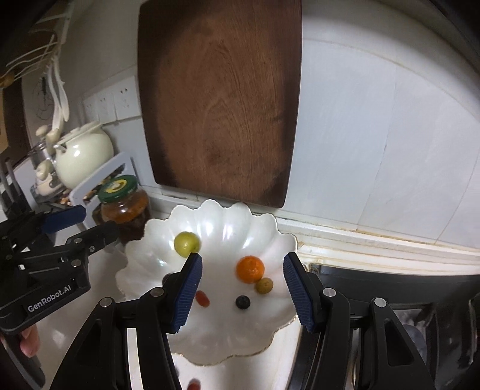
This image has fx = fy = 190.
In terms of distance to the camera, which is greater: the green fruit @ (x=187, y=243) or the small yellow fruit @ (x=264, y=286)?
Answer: the green fruit
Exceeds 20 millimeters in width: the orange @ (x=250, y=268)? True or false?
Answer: true
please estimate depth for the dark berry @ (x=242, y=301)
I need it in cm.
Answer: 24.6 centimeters
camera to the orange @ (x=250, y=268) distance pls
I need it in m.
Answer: 0.271 meters
